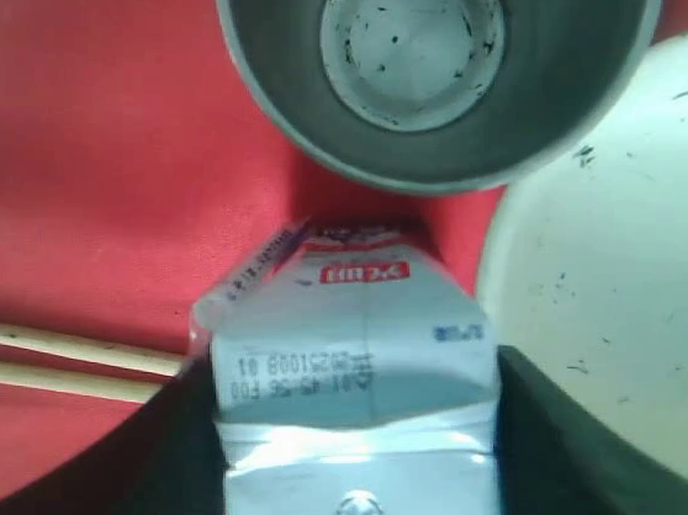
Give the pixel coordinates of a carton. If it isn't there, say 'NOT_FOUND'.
(x=354, y=332)

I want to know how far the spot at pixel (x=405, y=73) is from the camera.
0.182 metres

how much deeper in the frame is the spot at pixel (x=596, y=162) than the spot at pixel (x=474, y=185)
0.066 metres

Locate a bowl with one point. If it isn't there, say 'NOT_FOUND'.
(x=631, y=282)

